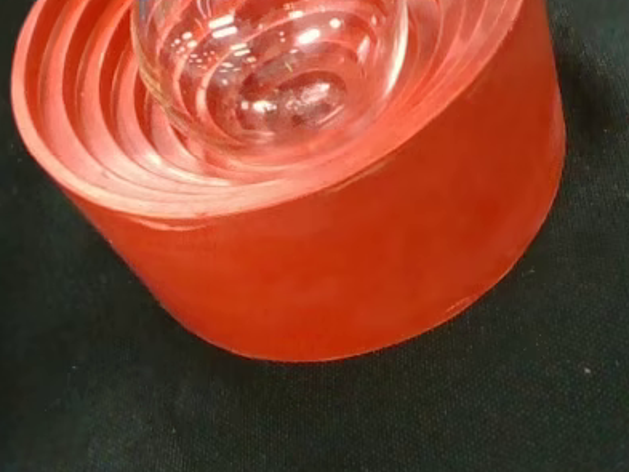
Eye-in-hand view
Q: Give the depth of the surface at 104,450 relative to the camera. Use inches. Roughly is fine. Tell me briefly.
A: In this image, the depth of the surface at 104,450 is roughly 7 inches.
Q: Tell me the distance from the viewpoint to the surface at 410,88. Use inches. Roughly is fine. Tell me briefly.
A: In camera coordinates, the surface at 410,88 has a depth of 7 inches.
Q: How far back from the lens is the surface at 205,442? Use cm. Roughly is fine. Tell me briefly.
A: Measured from the camera, the surface at 205,442 is 18 centimeters away.
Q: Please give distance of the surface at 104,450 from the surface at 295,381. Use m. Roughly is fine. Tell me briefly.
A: The real-world distance between the surface at 104,450 and the surface at 295,381 is approximately 0.04 meters.
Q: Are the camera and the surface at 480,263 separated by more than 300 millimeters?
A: no
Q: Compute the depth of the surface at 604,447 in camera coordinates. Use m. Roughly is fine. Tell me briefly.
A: The distance between the lens and the surface at 604,447 is 0.16 meters.
